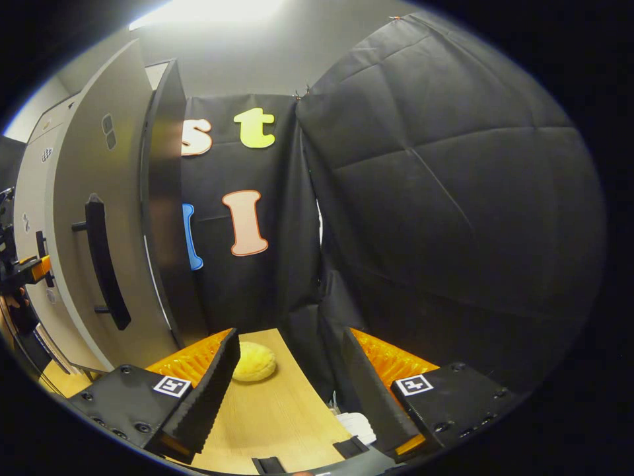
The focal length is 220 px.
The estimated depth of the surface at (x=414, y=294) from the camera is 499 mm.
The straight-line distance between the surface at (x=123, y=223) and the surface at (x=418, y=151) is 601 mm.
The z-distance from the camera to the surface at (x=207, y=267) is 810 mm.
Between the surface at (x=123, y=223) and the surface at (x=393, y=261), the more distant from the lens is the surface at (x=393, y=261).
